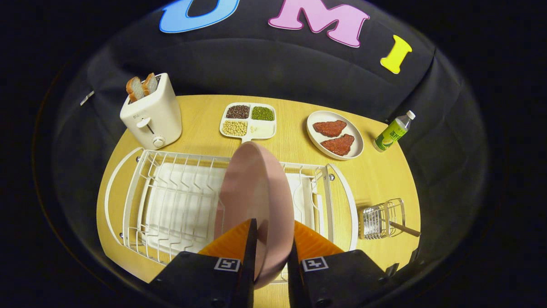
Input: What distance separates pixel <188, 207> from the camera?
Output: Approximately 24.9 centimetres.
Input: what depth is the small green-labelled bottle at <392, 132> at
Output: Depth: 37.4 centimetres.
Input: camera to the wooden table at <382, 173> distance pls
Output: It's about 39.3 centimetres away.
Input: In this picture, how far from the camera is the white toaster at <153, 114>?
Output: 22.3 centimetres, roughly.
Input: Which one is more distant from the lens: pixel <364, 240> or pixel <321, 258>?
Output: I'd go with pixel <364, 240>.
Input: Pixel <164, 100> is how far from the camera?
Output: The depth is 23.3 centimetres.
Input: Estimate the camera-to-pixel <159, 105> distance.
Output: 22.4 centimetres or so.
